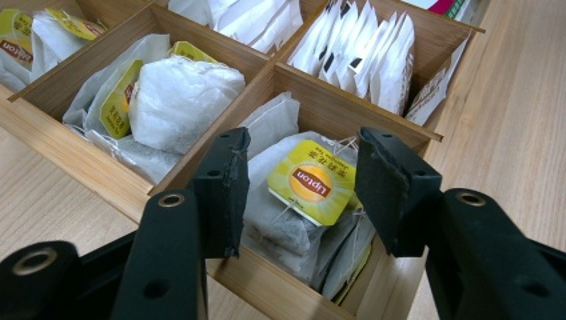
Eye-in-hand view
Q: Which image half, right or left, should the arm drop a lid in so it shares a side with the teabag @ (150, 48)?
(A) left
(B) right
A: A
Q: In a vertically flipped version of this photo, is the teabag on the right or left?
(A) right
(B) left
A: B
